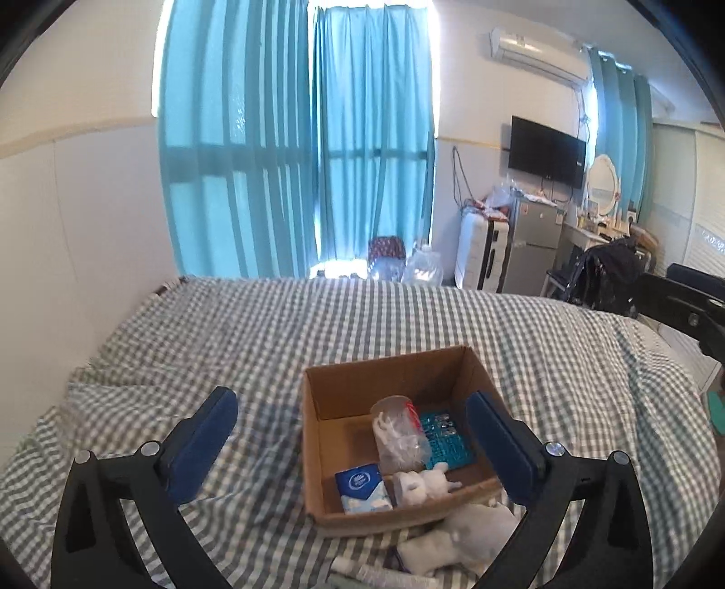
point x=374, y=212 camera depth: 218 centimeters
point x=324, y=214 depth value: 217 centimeters
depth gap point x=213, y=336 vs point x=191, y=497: 44 centimeters
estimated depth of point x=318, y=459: 30 centimeters
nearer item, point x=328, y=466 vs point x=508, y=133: Point x=328, y=466
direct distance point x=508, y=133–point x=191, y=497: 238 centimeters
